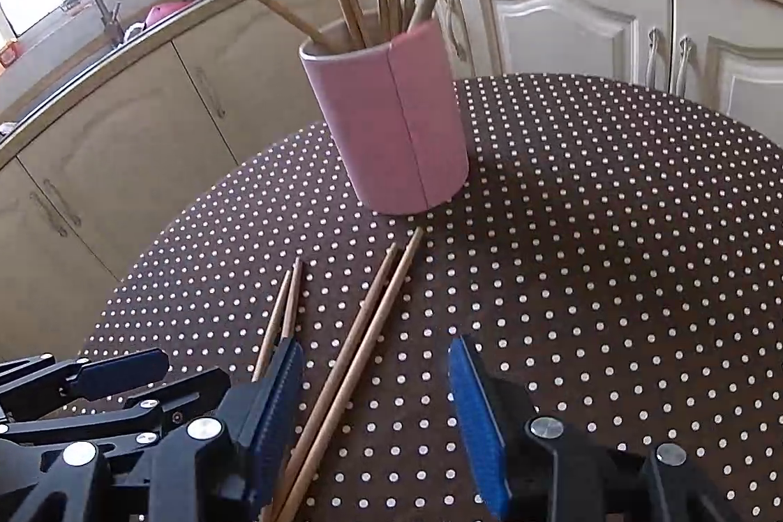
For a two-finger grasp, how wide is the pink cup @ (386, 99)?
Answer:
7.3 centimeters
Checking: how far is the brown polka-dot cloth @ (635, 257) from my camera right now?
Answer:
The brown polka-dot cloth @ (635, 257) sits about 19.4 centimeters away.
